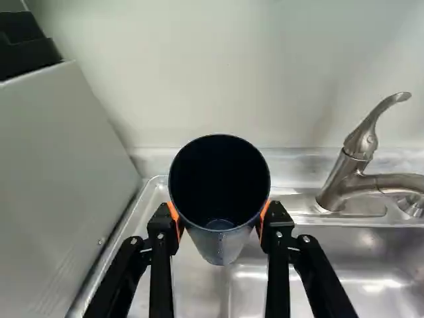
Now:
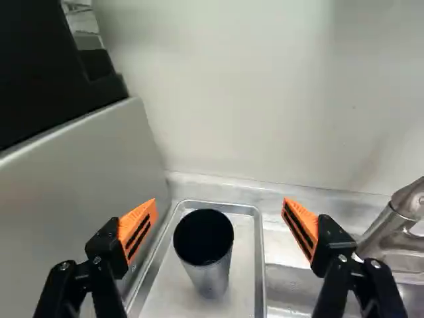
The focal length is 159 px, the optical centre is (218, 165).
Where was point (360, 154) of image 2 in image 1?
[316, 106]
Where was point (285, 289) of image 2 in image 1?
[257, 245]
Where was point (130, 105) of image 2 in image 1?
[65, 68]
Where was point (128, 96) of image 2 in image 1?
[62, 61]
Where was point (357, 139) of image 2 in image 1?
[311, 91]
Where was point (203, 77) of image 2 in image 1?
[146, 36]
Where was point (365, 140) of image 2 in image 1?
[318, 91]
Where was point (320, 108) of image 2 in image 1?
[270, 60]
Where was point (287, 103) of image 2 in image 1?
[236, 58]
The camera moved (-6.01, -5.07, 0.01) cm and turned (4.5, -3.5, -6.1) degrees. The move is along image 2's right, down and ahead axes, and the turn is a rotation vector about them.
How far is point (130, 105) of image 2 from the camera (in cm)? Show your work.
Same point in image 1: (65, 68)
Lens distortion: too large to triangulate
Estimated depth ~ 26.0 cm
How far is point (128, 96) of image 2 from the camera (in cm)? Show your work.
Same point in image 1: (62, 61)
Lens distortion: too large to triangulate
Estimated depth ~ 27.0 cm
